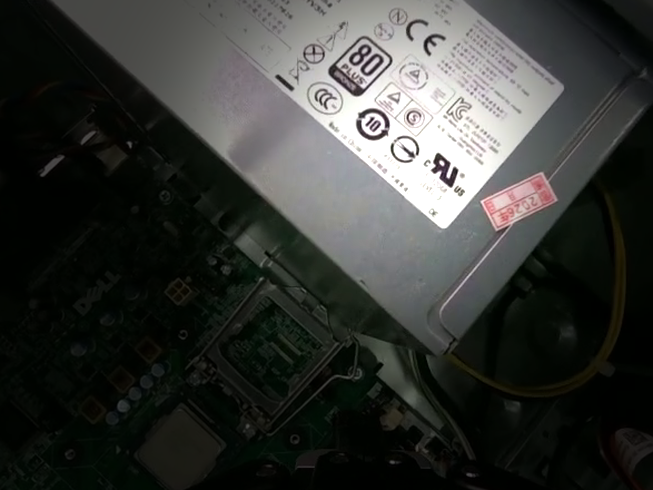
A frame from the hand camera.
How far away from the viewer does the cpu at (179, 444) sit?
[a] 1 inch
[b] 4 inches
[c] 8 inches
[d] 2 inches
[c] 8 inches
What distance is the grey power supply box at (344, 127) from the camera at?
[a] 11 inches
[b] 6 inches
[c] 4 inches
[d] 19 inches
[c] 4 inches
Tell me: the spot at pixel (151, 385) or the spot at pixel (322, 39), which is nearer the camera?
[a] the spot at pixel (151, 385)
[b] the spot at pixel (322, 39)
[b] the spot at pixel (322, 39)
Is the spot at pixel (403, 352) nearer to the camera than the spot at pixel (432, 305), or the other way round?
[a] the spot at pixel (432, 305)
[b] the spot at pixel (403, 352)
[a] the spot at pixel (432, 305)
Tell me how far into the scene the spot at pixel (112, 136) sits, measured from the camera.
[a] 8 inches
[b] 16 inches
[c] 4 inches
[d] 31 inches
[a] 8 inches
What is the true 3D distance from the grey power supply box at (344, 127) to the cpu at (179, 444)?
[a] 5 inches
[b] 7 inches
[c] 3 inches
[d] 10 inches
[b] 7 inches
